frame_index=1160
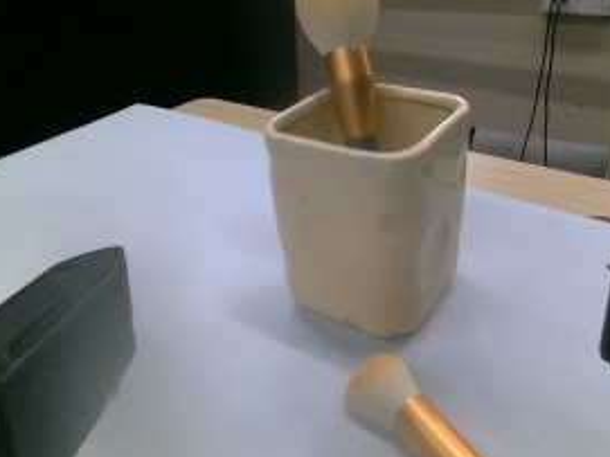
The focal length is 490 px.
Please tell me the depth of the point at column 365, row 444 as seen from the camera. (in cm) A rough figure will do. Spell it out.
Twenty-one centimetres.
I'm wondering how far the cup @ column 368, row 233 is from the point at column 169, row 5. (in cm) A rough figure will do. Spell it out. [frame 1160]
One hundred six centimetres.
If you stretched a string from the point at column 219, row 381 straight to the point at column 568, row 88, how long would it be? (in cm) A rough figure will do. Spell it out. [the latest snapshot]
One hundred thirty-six centimetres.
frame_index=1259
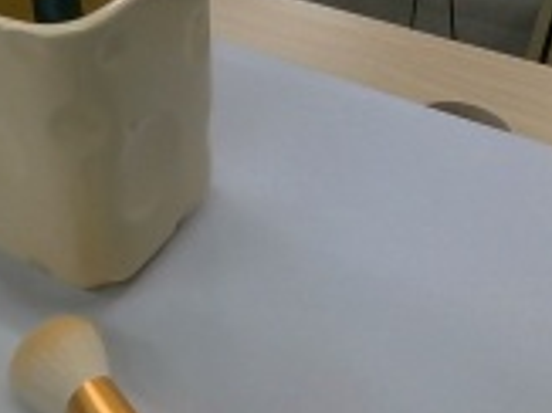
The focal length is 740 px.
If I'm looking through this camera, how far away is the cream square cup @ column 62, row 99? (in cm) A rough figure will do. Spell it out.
Twenty centimetres.
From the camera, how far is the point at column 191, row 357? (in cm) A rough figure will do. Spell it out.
Twenty-four centimetres.
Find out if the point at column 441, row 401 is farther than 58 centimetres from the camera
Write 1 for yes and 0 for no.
0
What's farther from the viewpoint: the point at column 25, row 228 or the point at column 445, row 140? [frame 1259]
The point at column 445, row 140.
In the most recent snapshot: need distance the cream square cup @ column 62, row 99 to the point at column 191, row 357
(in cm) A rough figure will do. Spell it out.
Ten centimetres.
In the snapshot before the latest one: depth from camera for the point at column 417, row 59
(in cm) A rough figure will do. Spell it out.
One hundred fifty-one centimetres.
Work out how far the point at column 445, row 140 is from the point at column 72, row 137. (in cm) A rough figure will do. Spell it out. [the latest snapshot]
Eighteen centimetres.
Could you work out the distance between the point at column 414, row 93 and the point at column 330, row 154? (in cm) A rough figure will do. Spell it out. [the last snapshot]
Ten centimetres.
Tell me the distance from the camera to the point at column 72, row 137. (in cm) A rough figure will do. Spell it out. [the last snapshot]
Twenty-one centimetres.
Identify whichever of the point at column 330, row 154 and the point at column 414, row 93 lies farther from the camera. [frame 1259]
The point at column 414, row 93.
